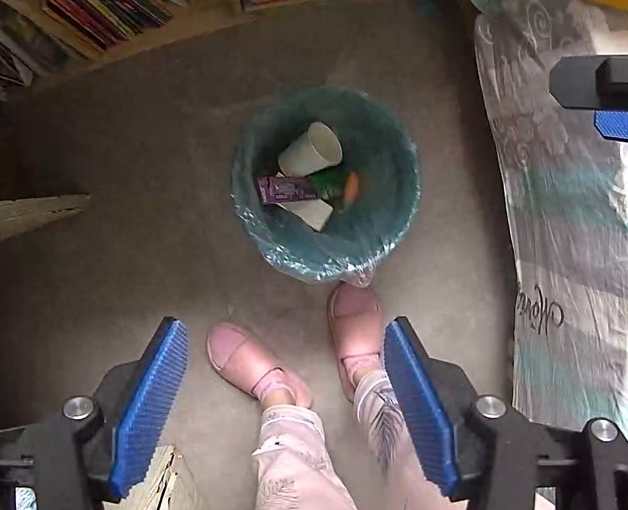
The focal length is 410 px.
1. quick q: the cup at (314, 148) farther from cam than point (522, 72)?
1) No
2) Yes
2) Yes
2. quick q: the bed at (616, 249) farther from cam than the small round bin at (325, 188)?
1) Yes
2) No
2) No
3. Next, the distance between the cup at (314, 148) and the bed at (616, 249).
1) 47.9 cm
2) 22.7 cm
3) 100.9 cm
1) 47.9 cm
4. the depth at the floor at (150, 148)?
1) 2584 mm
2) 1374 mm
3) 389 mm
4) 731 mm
4) 731 mm
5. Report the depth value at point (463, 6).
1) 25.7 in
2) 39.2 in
1) 25.7 in
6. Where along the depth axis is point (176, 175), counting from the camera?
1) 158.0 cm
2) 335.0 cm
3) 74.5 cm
3) 74.5 cm
